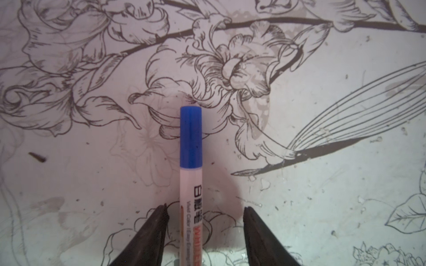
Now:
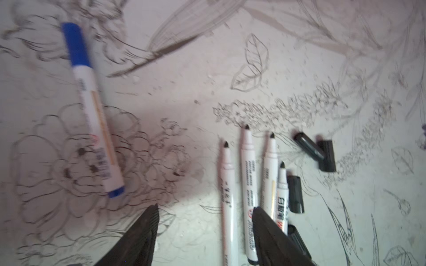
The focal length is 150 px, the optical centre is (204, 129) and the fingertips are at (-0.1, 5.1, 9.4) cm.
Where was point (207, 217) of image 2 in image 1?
out of view
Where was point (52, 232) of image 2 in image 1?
out of view
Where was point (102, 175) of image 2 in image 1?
out of view
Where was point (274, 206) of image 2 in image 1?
out of view
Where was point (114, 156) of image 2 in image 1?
out of view
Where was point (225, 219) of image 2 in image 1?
out of view
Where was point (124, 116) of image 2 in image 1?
[237, 231]
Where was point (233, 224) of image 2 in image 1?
out of view
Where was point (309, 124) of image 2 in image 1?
out of view
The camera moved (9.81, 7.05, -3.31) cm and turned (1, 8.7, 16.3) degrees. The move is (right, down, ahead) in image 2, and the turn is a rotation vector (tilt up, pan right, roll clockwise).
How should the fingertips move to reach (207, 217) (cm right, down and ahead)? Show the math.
Same point in image 1: out of view, so can't triangulate
Depth by eye ≈ 14.7 cm
Right of the camera ≈ 0.3 cm
Down from the camera ≈ 8.0 cm
From the fingertips = (right, down, depth) - fingertips = (0.3, 8.0, 14.7) - (-0.1, 5.1, 9.4) = (0.4, 2.9, 5.3) cm
If I closed now, would that point be between the fingertips? no
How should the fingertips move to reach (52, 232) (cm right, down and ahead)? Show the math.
Same point in image 1: out of view, so can't triangulate
Depth by eye ≈ 12.0 cm
Right of the camera ≈ -12.2 cm
Down from the camera ≈ 7.7 cm
From the fingertips = (right, down, depth) - fingertips = (-12.2, 7.7, 12.0) - (-0.1, 5.1, 9.4) = (-12.1, 2.6, 2.6) cm
If I closed now, would that point be between the fingertips? no
